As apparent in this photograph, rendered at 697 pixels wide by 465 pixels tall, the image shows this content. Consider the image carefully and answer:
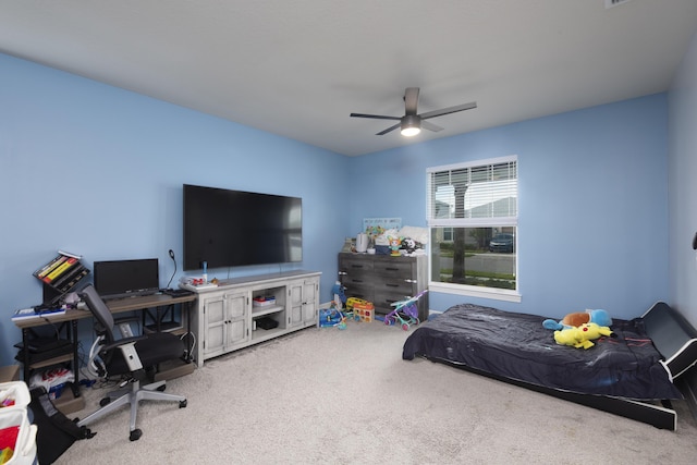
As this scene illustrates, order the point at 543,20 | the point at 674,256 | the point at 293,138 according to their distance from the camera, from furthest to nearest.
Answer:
the point at 293,138, the point at 674,256, the point at 543,20

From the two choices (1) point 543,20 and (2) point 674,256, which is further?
(2) point 674,256

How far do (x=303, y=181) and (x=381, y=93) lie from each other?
2.07 meters

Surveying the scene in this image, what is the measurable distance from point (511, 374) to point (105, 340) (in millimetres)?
3119

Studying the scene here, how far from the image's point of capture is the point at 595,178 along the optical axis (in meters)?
3.36

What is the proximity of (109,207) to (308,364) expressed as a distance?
8.04ft

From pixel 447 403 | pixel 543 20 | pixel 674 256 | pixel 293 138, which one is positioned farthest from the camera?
pixel 293 138

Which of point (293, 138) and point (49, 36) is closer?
point (49, 36)

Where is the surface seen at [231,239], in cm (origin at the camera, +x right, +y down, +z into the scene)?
(-141, 8, 358)

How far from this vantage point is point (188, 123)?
11.1 feet

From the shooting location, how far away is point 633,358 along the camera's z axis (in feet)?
7.16

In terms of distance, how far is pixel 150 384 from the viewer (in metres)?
2.37

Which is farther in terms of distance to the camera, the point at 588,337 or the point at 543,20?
the point at 588,337

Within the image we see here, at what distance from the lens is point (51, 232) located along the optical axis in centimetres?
253

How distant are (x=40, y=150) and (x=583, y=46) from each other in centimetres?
441

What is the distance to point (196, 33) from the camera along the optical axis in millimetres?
2096

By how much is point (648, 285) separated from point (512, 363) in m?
1.89

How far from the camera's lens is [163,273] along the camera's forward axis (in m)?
3.17

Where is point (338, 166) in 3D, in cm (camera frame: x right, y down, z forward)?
(-19, -119, 532)

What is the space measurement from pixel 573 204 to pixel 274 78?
11.7ft

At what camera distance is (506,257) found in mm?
4020

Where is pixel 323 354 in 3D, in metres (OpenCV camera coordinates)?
(-0.27, 1.33, 3.24)

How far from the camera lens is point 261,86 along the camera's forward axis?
287cm
